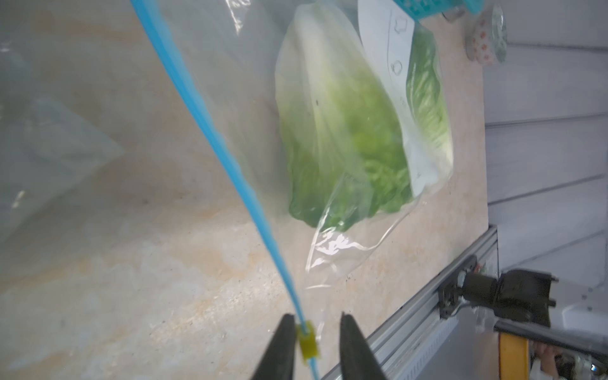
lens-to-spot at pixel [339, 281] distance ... 10 inches
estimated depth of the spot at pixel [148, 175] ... 6 inches
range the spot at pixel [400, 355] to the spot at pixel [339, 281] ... 8 inches
